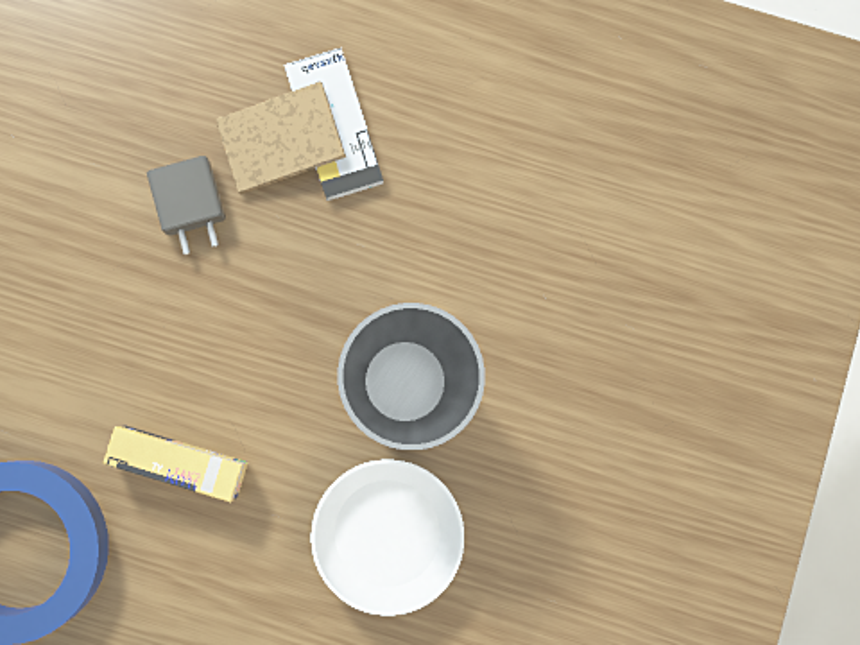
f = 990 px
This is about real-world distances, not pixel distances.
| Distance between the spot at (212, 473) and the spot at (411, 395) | 13.6 centimetres |
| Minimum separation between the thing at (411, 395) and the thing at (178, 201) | 11.9 centimetres |
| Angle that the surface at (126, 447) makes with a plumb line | 90° |
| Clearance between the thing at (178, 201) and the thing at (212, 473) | 11.6 centimetres |
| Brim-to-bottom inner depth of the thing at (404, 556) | 1.8 centimetres |
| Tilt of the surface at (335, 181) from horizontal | 1° |
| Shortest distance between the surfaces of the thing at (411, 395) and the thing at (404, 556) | 1.9 centimetres |
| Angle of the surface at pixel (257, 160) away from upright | 80° |
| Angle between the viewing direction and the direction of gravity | 6° |
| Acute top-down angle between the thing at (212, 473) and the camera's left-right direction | 16° |
